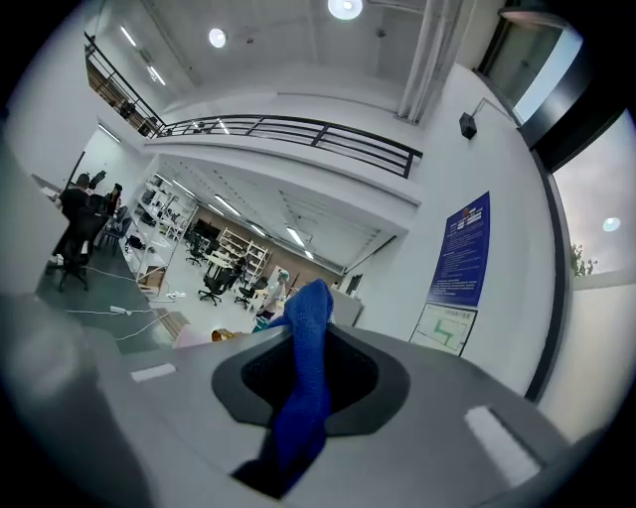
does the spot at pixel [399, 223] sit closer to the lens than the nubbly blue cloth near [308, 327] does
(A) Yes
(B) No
(B) No
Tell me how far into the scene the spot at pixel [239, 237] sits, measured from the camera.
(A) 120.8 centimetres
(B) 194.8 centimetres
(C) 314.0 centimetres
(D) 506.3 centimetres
(D) 506.3 centimetres
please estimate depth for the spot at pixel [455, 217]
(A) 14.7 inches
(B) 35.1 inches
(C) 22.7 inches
(C) 22.7 inches
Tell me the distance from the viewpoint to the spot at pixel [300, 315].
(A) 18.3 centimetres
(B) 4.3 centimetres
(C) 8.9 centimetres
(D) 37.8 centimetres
(C) 8.9 centimetres
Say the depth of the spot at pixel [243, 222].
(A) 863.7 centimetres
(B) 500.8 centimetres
(B) 500.8 centimetres
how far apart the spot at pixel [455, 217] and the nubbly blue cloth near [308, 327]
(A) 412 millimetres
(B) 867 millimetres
(B) 867 millimetres
